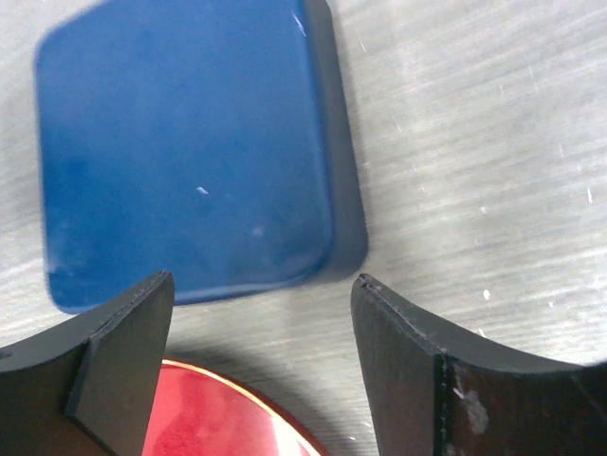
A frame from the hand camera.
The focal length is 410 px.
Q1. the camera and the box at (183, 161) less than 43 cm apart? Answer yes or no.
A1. yes

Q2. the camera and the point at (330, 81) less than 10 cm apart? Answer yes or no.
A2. no

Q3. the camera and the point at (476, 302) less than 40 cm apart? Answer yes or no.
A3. yes

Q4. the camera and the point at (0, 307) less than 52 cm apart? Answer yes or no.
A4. yes

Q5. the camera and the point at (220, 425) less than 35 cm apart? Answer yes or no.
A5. yes

